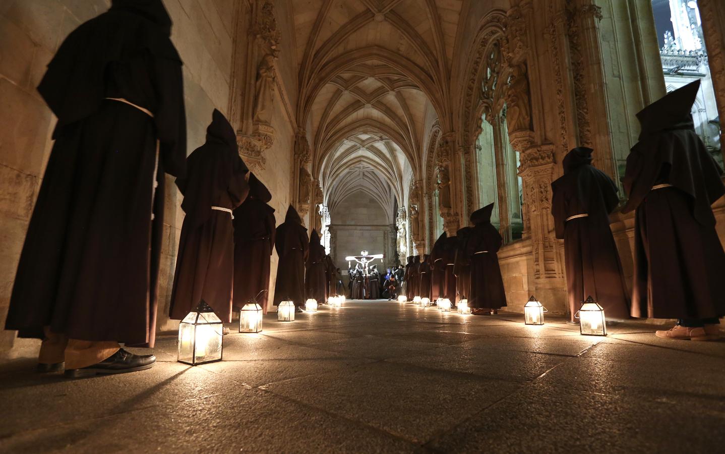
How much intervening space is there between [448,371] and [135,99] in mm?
2061

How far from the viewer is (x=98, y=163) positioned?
5.47ft

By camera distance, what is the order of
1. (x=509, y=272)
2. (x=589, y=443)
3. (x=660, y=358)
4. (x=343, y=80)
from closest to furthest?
(x=589, y=443) < (x=660, y=358) < (x=509, y=272) < (x=343, y=80)

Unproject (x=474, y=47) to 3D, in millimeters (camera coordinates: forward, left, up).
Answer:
(10250, -3292, 5274)

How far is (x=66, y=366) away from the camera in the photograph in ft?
5.13

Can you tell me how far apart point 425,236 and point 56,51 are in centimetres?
1587

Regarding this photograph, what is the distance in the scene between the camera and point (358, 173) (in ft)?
104

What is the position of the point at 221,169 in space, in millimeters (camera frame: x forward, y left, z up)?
(3021, 1223, 495)

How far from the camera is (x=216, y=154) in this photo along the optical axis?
3037 millimetres

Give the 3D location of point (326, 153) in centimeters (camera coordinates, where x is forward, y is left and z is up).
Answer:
(1975, 201, 415)

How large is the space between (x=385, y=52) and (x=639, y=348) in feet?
45.8

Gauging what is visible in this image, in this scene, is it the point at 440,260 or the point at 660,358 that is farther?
the point at 440,260

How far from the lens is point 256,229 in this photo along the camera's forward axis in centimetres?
455

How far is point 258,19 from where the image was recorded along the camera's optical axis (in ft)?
22.2

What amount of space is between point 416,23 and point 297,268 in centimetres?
1079

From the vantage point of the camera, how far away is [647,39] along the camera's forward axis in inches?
241

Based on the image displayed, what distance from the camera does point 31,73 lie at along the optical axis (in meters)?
2.20

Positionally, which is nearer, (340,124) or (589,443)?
(589,443)

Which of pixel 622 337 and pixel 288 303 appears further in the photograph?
pixel 288 303

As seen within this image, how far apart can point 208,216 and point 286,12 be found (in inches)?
393

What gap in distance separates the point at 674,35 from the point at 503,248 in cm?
1629

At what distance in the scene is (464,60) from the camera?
1139 cm

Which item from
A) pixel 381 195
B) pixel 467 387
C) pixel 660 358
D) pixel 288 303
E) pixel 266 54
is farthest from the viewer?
pixel 381 195
